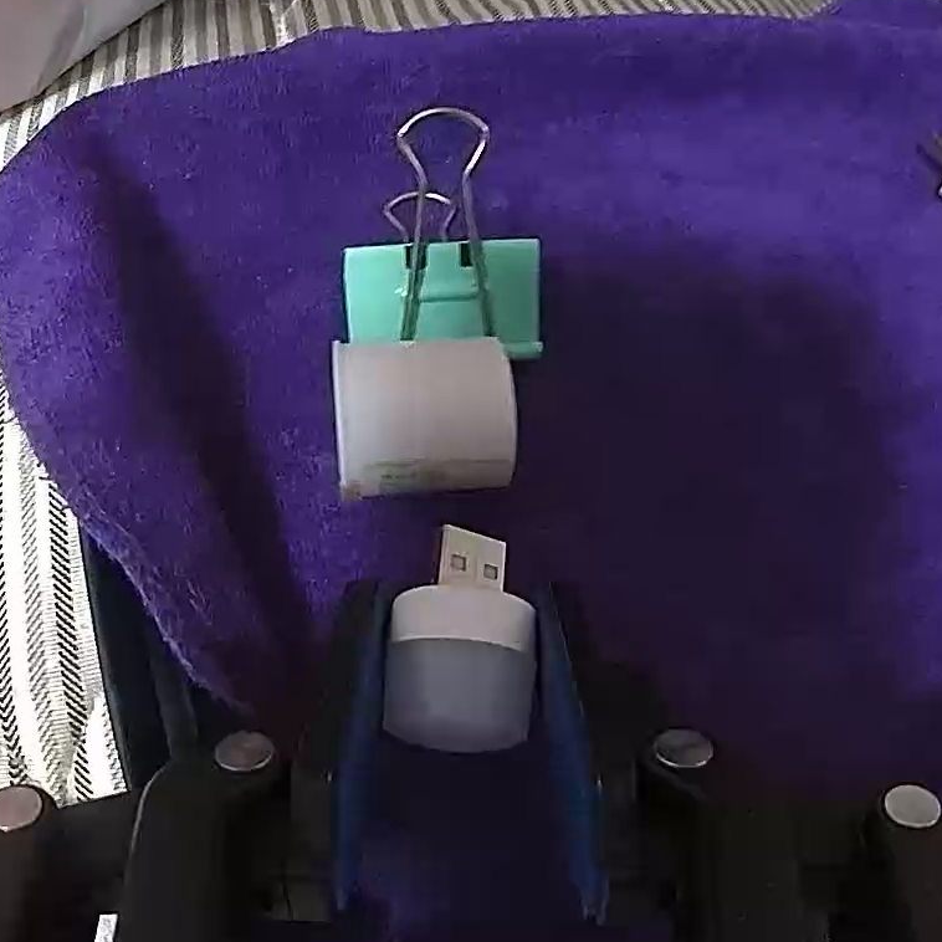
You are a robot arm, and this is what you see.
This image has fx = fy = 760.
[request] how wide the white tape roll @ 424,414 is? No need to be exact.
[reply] Approx. 31 millimetres
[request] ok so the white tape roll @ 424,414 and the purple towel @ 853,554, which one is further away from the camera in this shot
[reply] The purple towel
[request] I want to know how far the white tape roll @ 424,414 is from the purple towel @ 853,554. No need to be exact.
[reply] Approx. 101 millimetres
